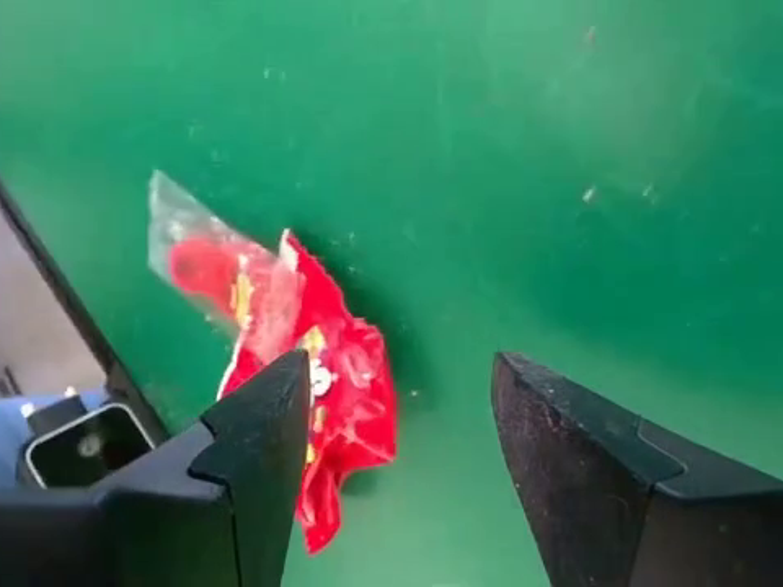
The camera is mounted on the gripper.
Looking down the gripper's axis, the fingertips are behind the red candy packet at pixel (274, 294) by 5.0 cm.
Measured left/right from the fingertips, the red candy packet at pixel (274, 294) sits 3.7 cm to the left.
